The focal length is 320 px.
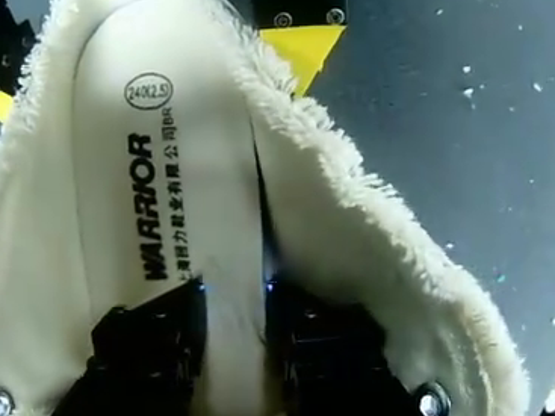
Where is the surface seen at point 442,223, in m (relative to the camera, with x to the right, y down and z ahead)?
(0.066, 0.008, 0.116)

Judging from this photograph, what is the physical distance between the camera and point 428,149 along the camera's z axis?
111mm

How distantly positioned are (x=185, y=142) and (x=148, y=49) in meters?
0.033

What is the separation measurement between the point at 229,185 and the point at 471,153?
9.5 cm

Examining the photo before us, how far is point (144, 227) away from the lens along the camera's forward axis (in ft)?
0.312

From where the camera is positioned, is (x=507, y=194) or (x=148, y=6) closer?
(x=148, y=6)

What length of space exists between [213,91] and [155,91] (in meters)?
0.019

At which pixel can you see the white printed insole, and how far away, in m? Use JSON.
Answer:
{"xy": [153, 179], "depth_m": 0.094}

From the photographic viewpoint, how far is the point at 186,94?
0.090m

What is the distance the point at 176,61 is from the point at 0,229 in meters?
0.071

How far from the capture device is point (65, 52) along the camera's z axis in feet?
0.248

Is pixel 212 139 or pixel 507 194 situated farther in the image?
pixel 507 194

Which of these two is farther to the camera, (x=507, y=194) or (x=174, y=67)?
(x=507, y=194)

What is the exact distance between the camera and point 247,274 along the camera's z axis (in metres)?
0.100

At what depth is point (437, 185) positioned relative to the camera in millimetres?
113

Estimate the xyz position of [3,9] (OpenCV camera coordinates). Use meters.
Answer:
(-0.083, -0.059, 0.056)

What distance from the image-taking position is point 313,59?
0.068 m

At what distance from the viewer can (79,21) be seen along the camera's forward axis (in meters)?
0.074
